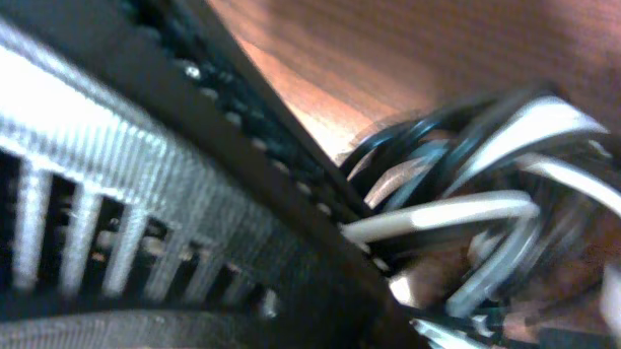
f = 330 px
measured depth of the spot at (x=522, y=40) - 10 centimetres
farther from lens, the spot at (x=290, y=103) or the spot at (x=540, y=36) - The spot at (x=290, y=103)
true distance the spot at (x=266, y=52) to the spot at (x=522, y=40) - 10 centimetres
